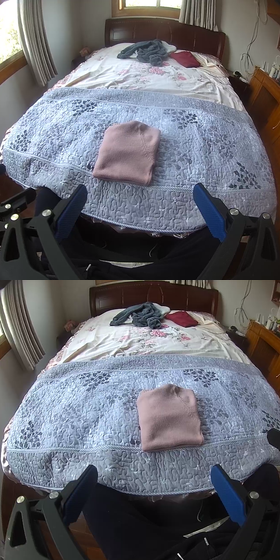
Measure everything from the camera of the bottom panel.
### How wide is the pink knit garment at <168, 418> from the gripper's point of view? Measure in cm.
22.4

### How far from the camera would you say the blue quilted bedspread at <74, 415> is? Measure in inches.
20.8

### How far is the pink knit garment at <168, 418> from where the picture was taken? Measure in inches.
19.1

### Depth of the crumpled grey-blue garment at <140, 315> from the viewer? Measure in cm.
108.8

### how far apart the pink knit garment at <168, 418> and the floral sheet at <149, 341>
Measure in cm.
81.9

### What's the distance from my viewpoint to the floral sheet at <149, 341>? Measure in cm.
95.4

